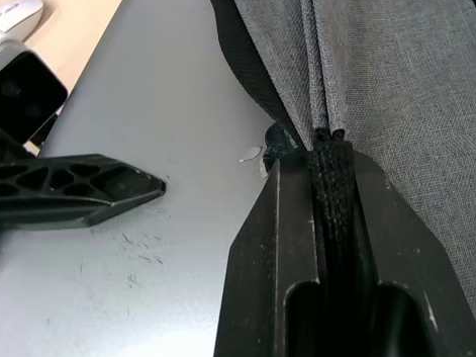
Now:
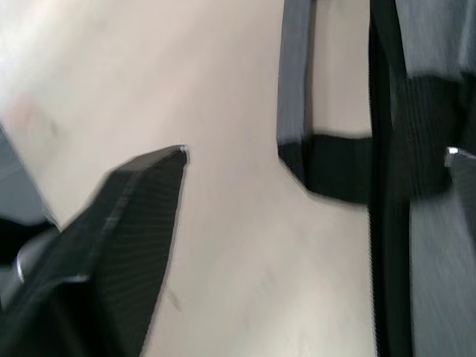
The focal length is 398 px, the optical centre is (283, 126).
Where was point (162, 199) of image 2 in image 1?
on the gripper
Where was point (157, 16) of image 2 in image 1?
hidden
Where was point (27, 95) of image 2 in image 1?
out of view
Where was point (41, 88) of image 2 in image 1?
out of view
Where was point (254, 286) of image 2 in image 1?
out of view
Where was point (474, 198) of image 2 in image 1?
on the gripper
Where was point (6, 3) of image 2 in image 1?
out of view
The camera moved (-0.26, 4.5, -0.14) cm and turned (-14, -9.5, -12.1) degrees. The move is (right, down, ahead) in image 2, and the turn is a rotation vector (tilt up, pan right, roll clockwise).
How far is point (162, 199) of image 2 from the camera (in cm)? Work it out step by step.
Match in image 1: it moves with the camera, so can't triangulate
Depth ≈ 8.4 cm
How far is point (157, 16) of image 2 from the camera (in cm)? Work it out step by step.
Match in image 1: hidden, so can't triangulate
Depth ≈ 27.1 cm
